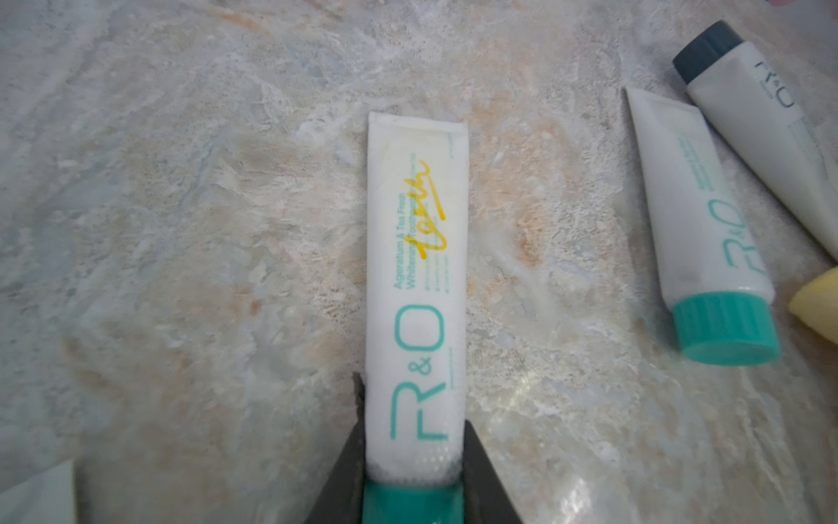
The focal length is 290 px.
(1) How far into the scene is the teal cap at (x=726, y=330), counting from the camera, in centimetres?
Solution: 10.9
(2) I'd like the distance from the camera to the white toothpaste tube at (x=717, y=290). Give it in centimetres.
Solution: 11.5
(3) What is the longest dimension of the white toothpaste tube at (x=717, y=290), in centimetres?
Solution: 15.3
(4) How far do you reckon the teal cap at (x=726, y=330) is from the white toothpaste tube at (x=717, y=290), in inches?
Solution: 0.6
